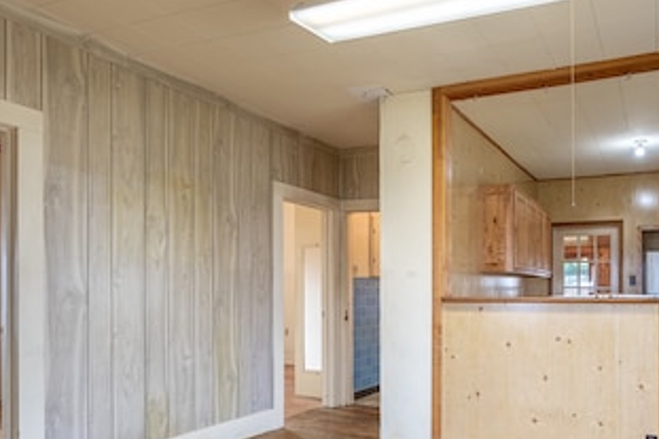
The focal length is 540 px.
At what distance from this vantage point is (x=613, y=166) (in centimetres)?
610

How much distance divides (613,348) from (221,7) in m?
3.01

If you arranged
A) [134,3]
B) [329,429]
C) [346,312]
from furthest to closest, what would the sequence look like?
[346,312], [329,429], [134,3]

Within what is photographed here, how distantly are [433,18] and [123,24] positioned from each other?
1.82 metres

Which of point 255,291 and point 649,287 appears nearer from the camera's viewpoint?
point 255,291

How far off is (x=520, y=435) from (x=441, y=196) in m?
1.79

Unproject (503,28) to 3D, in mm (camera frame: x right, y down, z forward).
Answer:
(1006, -1057, 3105)

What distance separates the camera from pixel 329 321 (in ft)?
19.1

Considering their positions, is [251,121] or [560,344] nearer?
[560,344]

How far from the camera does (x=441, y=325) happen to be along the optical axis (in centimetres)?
379

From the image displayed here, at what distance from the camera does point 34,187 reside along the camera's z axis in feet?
11.1

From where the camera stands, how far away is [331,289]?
5795 millimetres

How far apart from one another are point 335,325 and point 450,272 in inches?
83.8

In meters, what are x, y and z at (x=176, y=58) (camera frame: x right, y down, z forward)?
(-0.91, -0.99, 3.93)

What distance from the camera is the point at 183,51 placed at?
3.82m

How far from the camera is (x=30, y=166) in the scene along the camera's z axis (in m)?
3.38

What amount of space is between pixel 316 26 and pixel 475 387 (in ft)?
8.07

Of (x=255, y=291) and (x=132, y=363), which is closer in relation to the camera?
(x=132, y=363)

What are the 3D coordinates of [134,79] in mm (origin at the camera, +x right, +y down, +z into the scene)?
(-1201, -861, 4018)

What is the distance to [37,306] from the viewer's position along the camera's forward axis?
10.7 ft

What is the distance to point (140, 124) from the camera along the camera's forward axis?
13.1 ft

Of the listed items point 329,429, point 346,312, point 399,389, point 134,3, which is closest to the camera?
point 134,3

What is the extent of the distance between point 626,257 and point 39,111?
6.00 m
